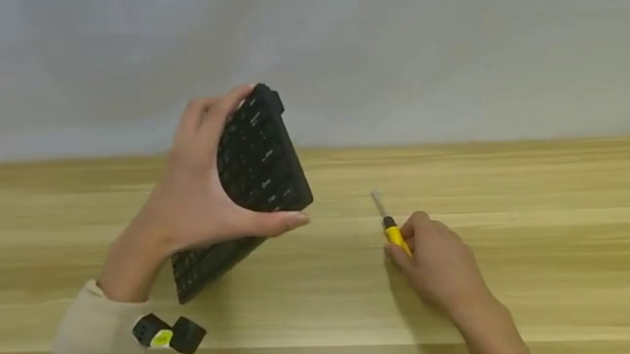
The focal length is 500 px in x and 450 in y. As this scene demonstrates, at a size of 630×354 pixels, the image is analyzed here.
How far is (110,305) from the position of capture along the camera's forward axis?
358 mm

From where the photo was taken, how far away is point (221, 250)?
0.457m

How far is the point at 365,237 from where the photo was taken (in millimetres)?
695

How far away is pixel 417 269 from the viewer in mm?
567

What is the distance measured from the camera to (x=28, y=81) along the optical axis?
550mm

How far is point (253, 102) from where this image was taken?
1.350 feet

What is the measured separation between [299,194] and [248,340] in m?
0.322

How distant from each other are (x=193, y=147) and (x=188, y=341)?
0.575 ft

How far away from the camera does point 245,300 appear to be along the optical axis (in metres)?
0.635

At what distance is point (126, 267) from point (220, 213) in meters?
0.088

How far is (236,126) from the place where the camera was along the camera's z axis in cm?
42.8

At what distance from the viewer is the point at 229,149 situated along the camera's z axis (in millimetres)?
437

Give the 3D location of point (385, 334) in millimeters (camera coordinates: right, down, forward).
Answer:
(79, 207, 641)

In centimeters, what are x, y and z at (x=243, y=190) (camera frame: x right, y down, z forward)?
(-6.0, 1.3, 41.5)

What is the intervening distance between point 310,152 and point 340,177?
56mm

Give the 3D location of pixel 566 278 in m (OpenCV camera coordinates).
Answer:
(0.272, 0.122, 0.633)

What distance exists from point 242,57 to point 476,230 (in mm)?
365
